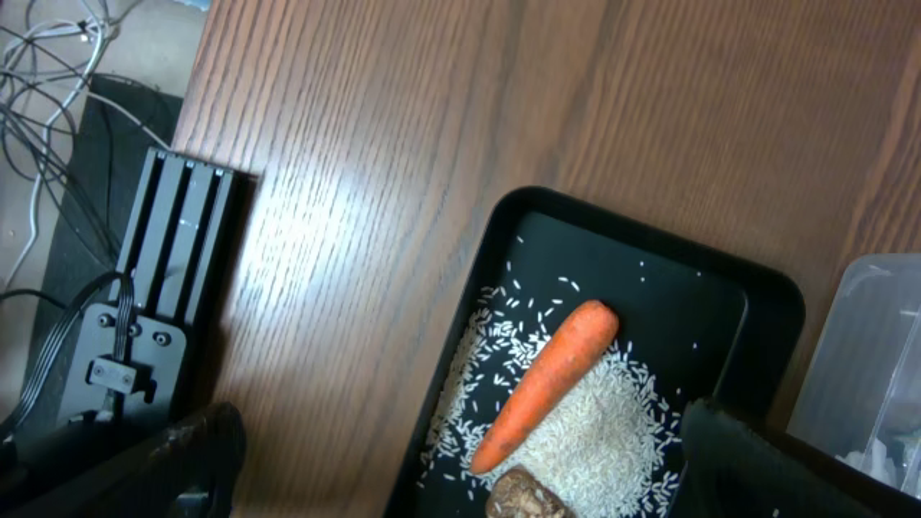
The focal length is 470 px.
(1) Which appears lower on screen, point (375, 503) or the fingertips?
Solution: point (375, 503)
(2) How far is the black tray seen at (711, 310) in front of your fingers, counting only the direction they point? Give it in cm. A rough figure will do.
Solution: 18 cm
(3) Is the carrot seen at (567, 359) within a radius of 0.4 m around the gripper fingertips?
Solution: yes
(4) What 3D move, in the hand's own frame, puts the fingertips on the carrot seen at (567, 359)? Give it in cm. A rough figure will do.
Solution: 6 cm right, 10 cm down, 16 cm forward
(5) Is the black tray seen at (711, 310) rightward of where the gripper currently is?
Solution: yes
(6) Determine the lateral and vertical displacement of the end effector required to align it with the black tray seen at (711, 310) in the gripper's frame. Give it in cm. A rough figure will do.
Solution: 16 cm right, 9 cm down
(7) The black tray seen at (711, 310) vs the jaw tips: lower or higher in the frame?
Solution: higher
